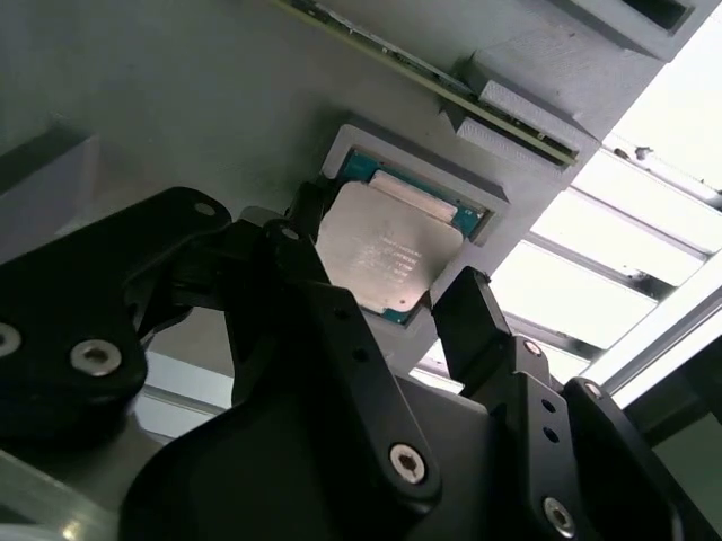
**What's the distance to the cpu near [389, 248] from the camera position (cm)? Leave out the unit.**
14.5

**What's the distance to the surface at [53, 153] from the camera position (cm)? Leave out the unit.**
12.8

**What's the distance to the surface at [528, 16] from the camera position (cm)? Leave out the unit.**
11.7

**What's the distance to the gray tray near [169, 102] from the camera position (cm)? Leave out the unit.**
13.4

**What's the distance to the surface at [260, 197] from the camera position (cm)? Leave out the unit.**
15.2

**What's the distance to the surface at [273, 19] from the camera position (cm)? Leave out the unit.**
12.1

